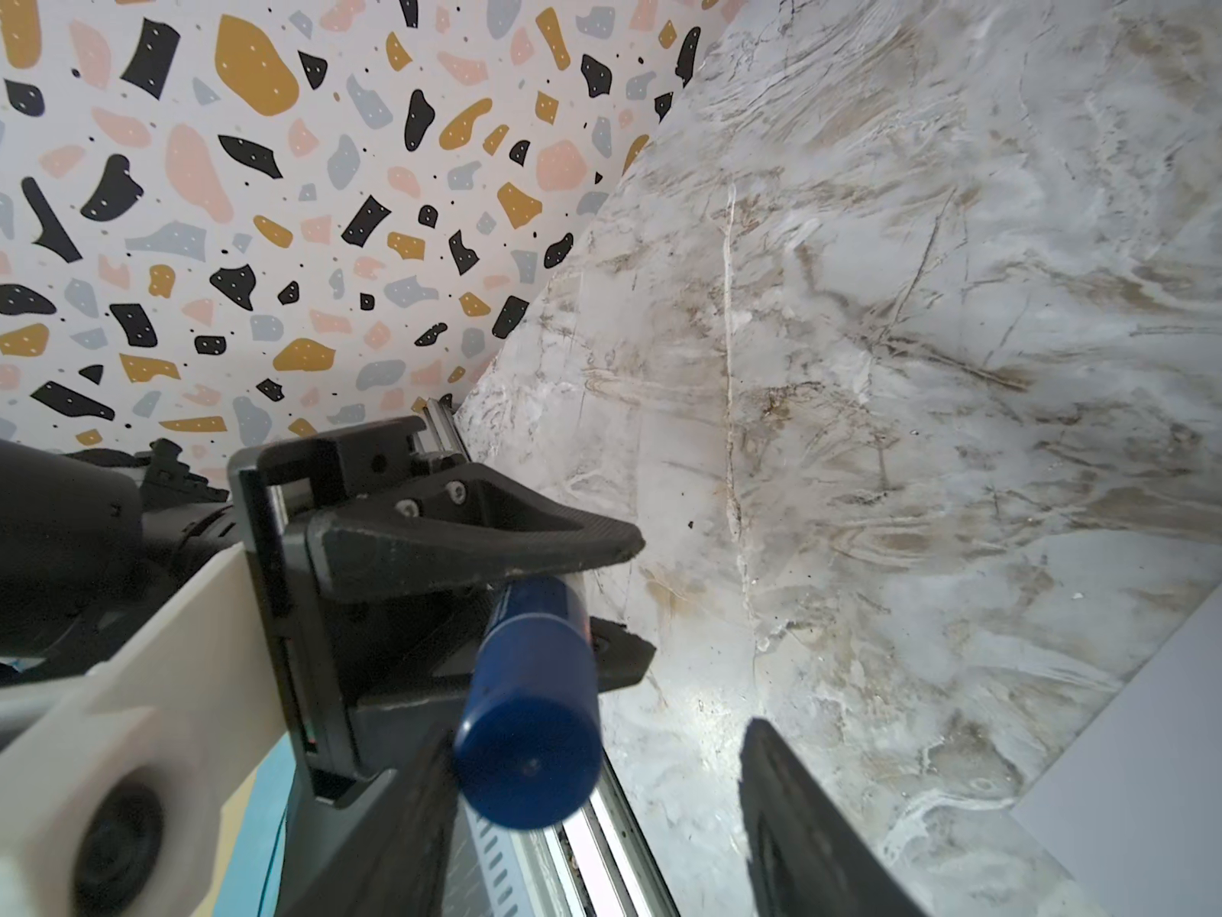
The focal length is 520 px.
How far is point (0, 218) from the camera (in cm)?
42.5
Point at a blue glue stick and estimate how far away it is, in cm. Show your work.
Position in the image: (533, 698)
Opposite edges: (464, 708), (598, 699)
Span in the image = sqrt((598 - 464)**2 + (708 - 699)**2) = 134 px
True span ~ 2.3 cm
Depth = focal length * true span / span in the image = 520 * 2.3 / 134 = 8.9 cm
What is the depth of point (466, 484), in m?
0.17
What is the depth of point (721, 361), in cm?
40.4
